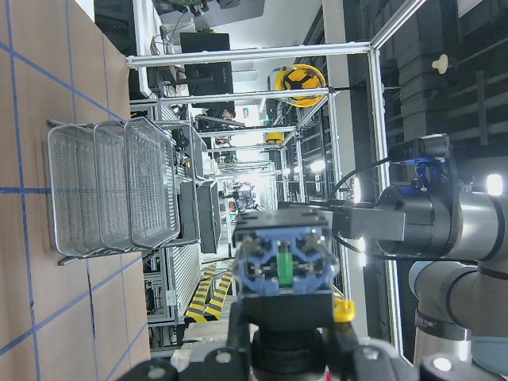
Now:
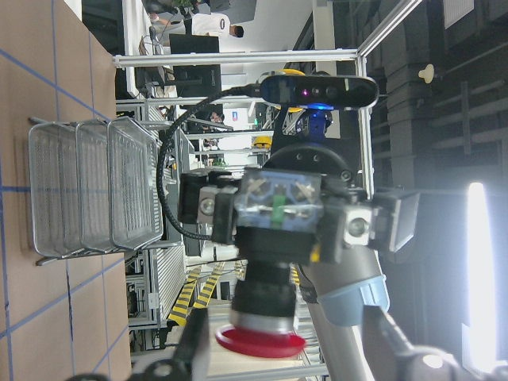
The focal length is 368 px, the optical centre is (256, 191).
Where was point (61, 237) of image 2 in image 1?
[81, 237]
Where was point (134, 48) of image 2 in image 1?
[146, 48]
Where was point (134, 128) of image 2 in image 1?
[149, 128]
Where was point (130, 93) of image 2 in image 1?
[143, 93]
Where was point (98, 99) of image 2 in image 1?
[112, 100]
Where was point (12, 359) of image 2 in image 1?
[38, 356]
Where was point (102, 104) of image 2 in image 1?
[117, 105]
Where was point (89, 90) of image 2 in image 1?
[104, 91]
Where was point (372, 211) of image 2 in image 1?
moved
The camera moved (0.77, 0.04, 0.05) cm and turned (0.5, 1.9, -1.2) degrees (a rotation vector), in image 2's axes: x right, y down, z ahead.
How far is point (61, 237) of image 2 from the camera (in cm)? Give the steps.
In image 1: (81, 237)
Lens distortion: small
Corrected for the turn = (81, 237) rotated by (-0.5, -1.9, 1.2) degrees = (65, 237)
Shift in x = 65 - 61 = 4 px, too small to triangulate
Estimated depth ≈ 76.1 cm
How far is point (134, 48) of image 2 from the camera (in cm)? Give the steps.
In image 1: (146, 48)
Lens distortion: small
Corrected for the turn = (146, 48) rotated by (-0.5, -1.9, 1.2) degrees = (136, 48)
Shift in x = 136 - 134 = 2 px, too small to triangulate
Estimated depth ≈ 201.5 cm
